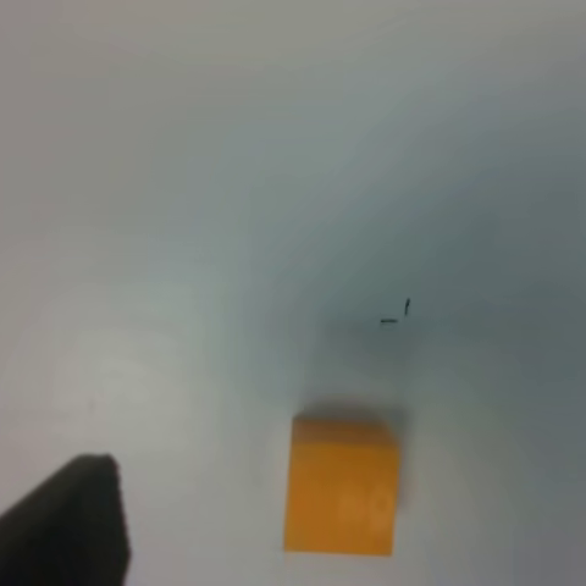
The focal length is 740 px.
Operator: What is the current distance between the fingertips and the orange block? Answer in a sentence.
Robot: The gap is 6.3 inches.
